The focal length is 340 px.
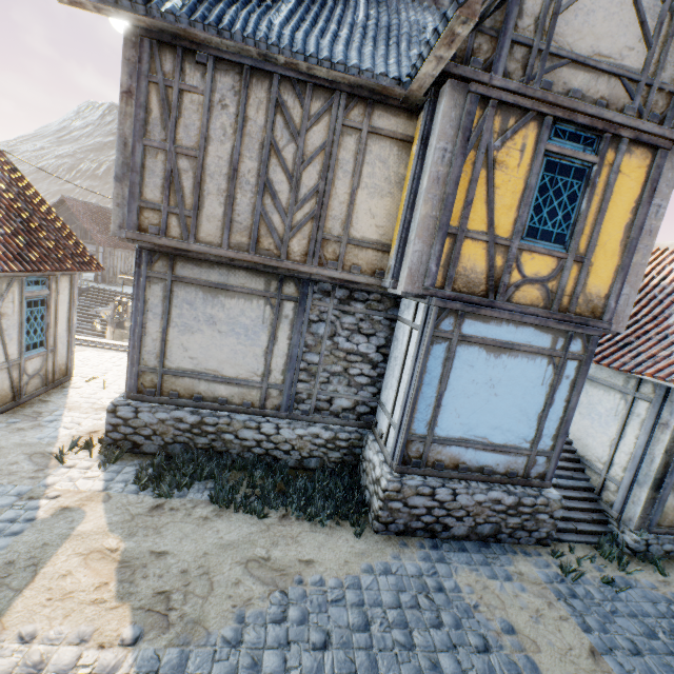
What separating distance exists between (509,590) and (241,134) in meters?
8.05

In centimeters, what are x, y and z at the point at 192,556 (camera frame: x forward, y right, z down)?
(458, -197, 298)

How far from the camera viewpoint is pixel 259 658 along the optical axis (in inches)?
140

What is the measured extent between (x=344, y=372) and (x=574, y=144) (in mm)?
5314

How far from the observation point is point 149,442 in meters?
6.52

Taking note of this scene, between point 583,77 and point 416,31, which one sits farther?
point 416,31

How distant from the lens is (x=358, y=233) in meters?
5.83

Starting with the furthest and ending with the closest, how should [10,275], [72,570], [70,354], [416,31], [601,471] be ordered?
[70,354] > [601,471] > [10,275] > [416,31] > [72,570]

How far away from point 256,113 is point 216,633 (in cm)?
695

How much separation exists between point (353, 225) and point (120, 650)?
6.12 meters

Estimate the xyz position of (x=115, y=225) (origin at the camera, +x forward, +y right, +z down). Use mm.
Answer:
(5391, -3546, -1777)

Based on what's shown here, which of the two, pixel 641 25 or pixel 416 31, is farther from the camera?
pixel 416 31

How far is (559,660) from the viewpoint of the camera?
4.12 meters

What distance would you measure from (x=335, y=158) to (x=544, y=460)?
6411 mm

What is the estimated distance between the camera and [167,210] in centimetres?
538

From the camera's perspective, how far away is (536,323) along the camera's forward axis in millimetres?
5457

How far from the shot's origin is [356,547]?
208 inches

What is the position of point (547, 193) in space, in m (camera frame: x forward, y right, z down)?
(5.18, 3.23, -2.21)

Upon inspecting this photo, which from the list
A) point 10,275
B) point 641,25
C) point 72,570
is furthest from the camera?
point 10,275

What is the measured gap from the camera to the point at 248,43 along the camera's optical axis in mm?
4684

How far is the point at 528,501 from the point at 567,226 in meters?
4.66

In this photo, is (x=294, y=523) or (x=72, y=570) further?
(x=294, y=523)

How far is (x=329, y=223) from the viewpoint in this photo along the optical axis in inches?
226
